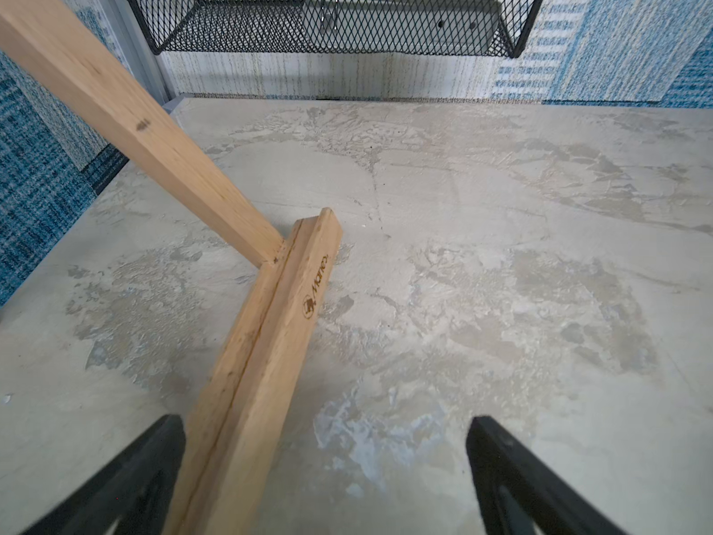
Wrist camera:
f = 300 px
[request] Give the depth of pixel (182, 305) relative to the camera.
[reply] Pixel (182, 305) sits about 19.2 cm away.
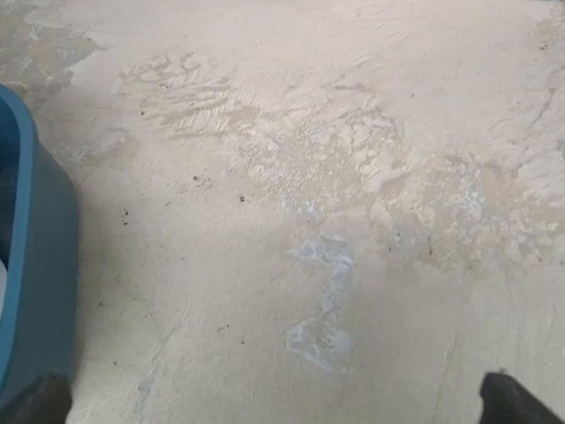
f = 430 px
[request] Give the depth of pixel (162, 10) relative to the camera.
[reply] Pixel (162, 10) sits about 29.0 cm away.
